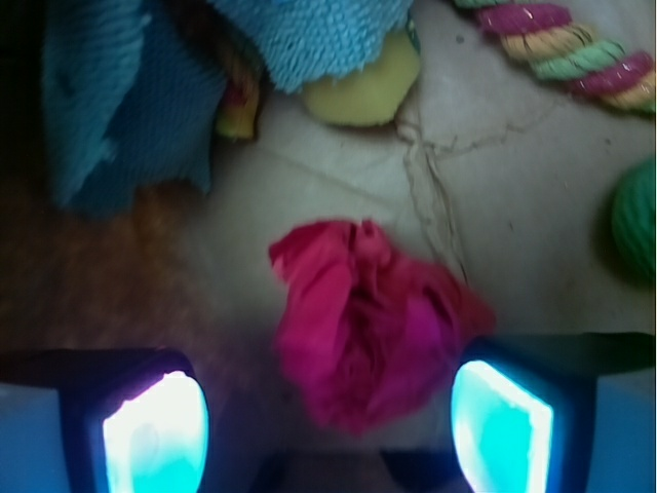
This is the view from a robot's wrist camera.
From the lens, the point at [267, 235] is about 13 centimetres away.
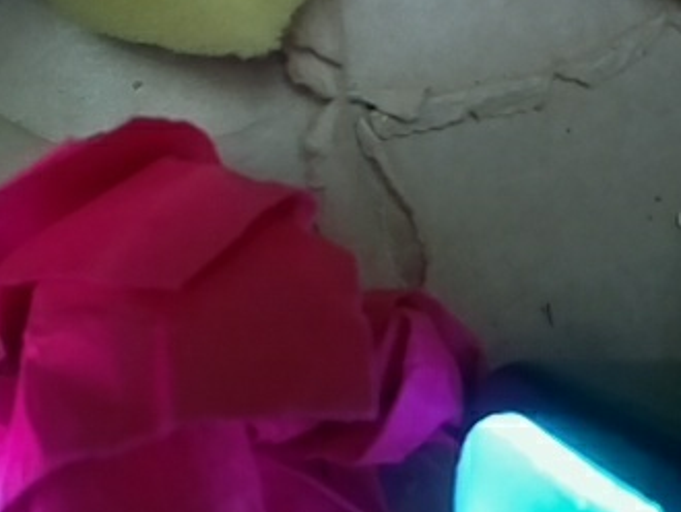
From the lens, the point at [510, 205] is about 9 centimetres away.
